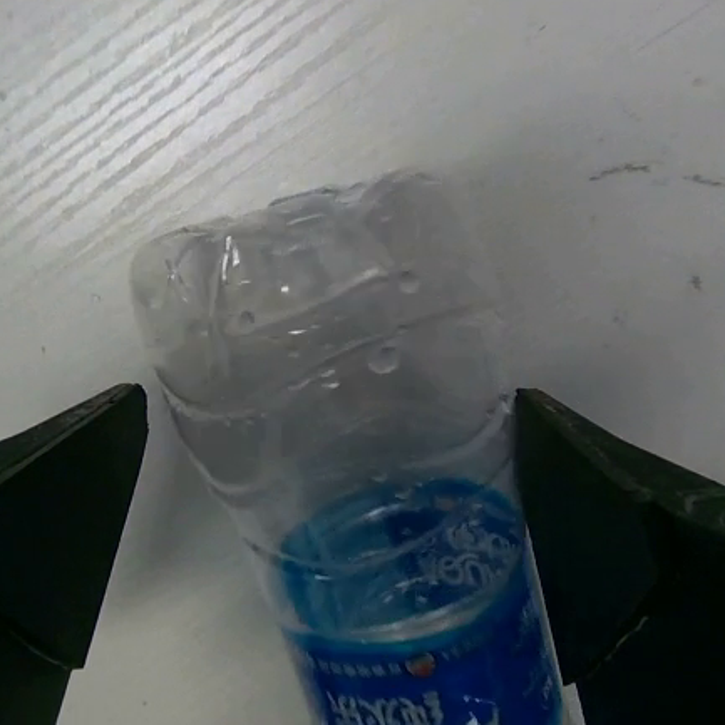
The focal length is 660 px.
If you scatter-plot the objects' pixel coordinates on matplotlib's default y-up axes without inverting them, which of the blue-labelled bottle seen at x=318, y=327 or the blue label seen at x=467, y=662 is plotted higher? -> the blue label
Numbering the items starting from the image's right edge, which gets number 1, the blue label seen at x=467, y=662 or the blue-labelled bottle seen at x=318, y=327? -> the blue label
To make the blue-labelled bottle seen at x=318, y=327's bounding box enclose the blue label seen at x=467, y=662 as well, do you extend it on the left or right side? -> right
After a quarter turn clockwise of the image, which of the blue-labelled bottle seen at x=318, y=327 or the blue label seen at x=467, y=662 lies closer to the left edge? -> the blue label
